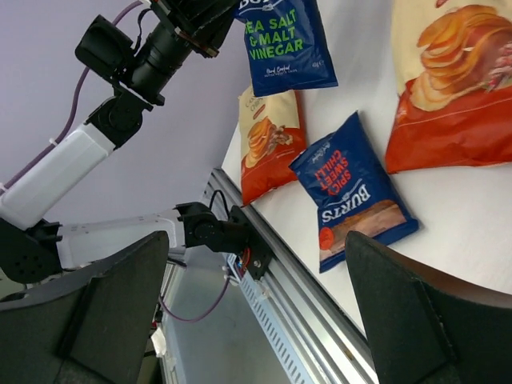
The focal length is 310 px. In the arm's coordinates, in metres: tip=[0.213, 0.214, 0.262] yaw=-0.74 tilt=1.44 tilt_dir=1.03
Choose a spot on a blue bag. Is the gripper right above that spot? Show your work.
Blue bag: pixel (285, 35)
Spot straight below the gripper: (496, 284)
Gap right in the picture ≈ -0.075 m
Gap up in the picture ≈ 0.294 m
Picture right, in the arm's axes = (cos(yaw), sin(yaw)) = (cos(-0.74), sin(-0.74)) = (0.738, -0.674)
Picture up, in the arm's axes = (-sin(yaw), cos(yaw)) = (0.674, 0.738)
Move = gap right × picture right + gap up × picture up = -0.075 × (0.738, -0.674) + 0.294 × (0.674, 0.738) = (0.143, 0.268) m
New position = tip + move = (0.213, 0.214) + (0.143, 0.268) = (0.356, 0.482) m
Length of the move = √(0.143² + 0.268²) = 0.304 m
Lined up (within 0.02 m)? 0.304 ≥ 0.02, so no
